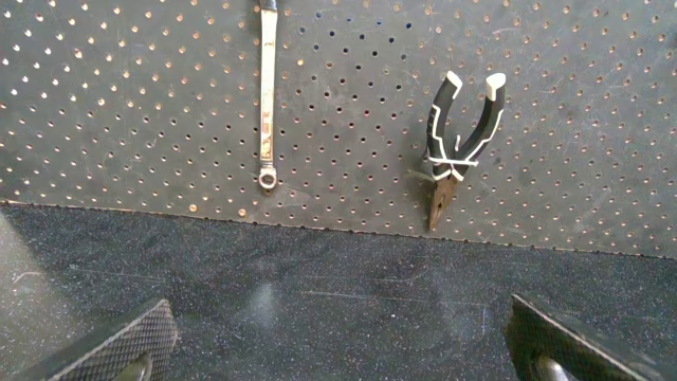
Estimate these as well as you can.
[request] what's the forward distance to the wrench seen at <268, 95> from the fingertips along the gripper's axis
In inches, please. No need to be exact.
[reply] 10 inches
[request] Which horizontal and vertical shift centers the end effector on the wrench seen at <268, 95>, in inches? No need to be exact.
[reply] left: 3 inches, up: 0 inches
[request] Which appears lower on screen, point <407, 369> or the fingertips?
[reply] point <407, 369>
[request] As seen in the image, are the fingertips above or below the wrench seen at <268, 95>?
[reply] below
